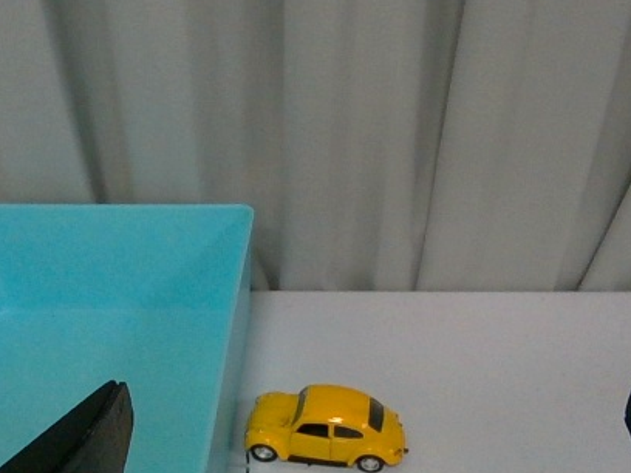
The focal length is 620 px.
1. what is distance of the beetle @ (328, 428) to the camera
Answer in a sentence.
It's 15 inches away.
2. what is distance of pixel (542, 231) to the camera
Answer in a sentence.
It's 21 inches away.
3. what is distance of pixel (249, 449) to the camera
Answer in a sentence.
It's 16 inches away.
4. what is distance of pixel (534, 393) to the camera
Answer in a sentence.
It's 18 inches away.
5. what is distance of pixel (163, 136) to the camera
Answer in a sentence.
It's 19 inches away.
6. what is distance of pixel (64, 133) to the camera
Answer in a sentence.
It's 19 inches away.
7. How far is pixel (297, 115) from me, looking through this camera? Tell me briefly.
Estimated at 18 inches.
